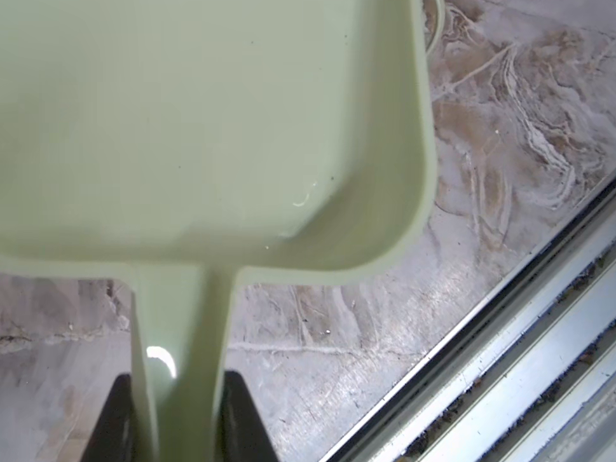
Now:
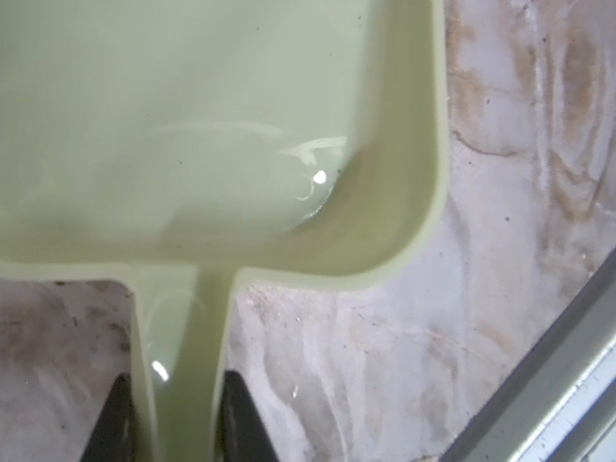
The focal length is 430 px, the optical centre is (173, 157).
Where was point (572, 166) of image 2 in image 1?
[490, 225]
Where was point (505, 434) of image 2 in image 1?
[461, 353]
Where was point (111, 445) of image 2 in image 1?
on the gripper
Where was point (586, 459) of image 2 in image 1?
[505, 376]
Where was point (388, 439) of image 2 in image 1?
[399, 339]
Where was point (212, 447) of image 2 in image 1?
on the gripper
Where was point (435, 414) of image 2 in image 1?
[423, 332]
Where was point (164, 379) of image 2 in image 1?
moved
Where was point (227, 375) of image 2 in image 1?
on the gripper
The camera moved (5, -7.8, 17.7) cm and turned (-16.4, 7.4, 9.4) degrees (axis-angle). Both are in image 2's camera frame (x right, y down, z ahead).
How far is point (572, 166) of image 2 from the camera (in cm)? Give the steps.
In image 1: (490, 225)
Lens distortion: small
Without the rotation = (490, 225) rotated by (16.4, -7.4, -9.4) degrees = (411, 56)
Disparity in x = 411 - 572 = -161 px
Pixels from centre = 411 - 173 = 238 px
Depth = (focal length * move right - pixels from centre * move ahead) / disparity = (430 * 5 - 238 * 17.7) / (-161) = (2150 - 4212.6) / (-161) = -2062.6 / (-161) = 12.8 cm
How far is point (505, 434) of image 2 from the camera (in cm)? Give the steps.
In image 1: (461, 353)
Lens distortion: small, but non-square pixels can throw off triangulation
Depth ≈ 13.5 cm
